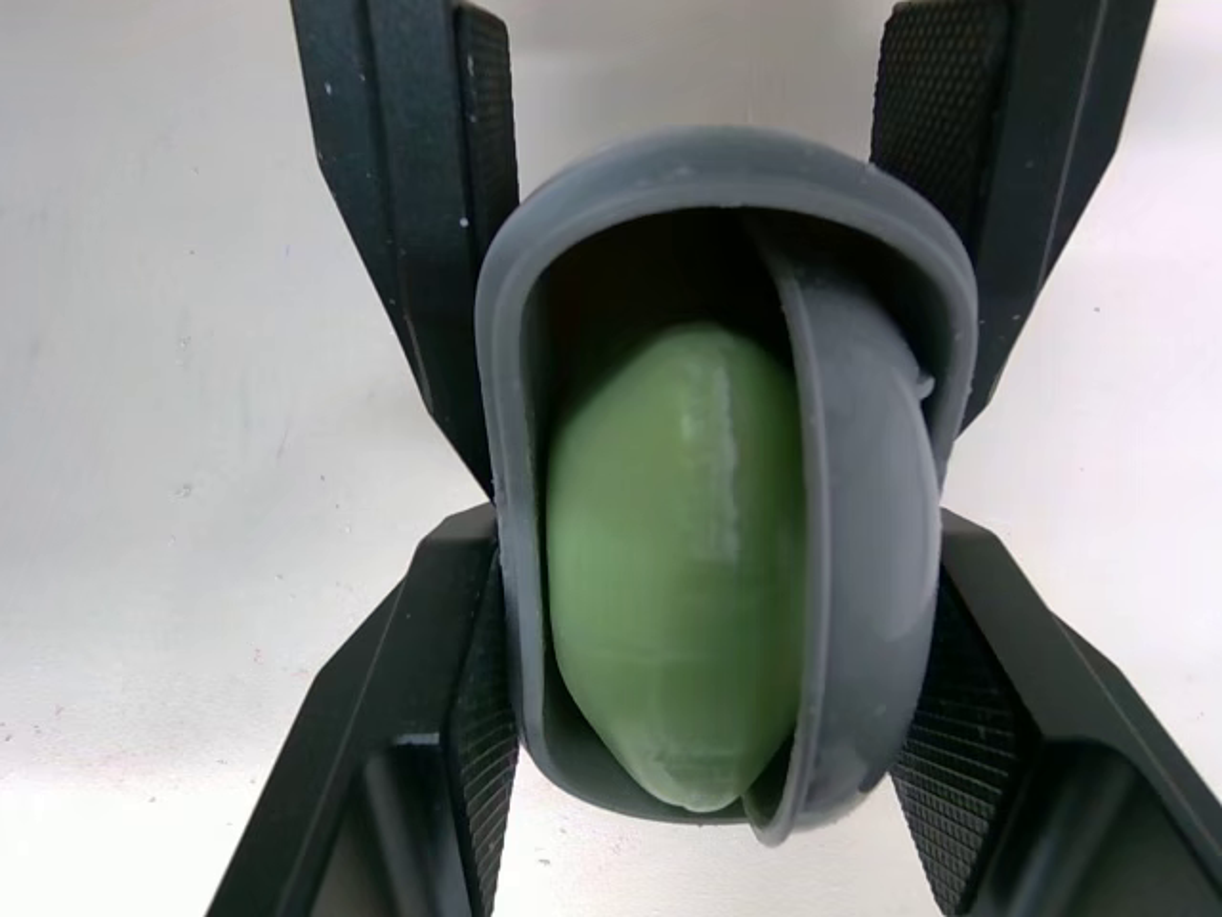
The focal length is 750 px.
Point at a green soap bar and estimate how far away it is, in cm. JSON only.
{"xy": [676, 526], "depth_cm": 5.6}
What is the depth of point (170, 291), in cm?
13.6
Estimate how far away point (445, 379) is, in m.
0.07
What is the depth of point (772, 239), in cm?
6.1
